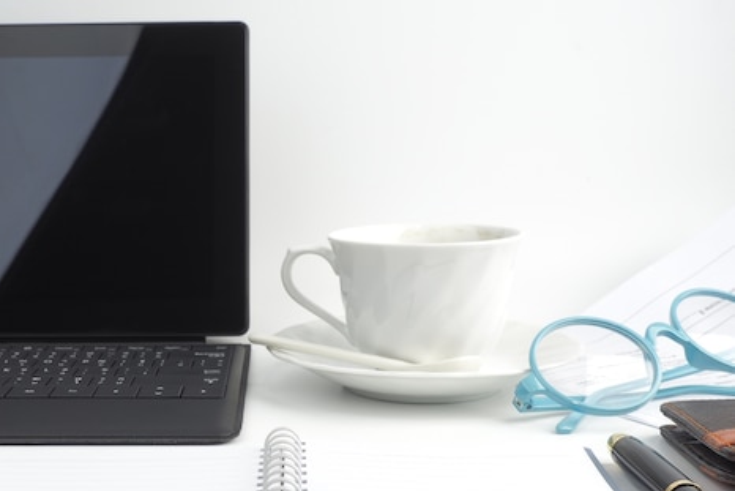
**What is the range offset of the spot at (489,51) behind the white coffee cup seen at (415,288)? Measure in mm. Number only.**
160

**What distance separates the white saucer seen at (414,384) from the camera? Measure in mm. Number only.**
704

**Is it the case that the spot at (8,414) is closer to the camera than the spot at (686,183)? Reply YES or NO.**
YES

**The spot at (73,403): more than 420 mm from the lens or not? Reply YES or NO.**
YES

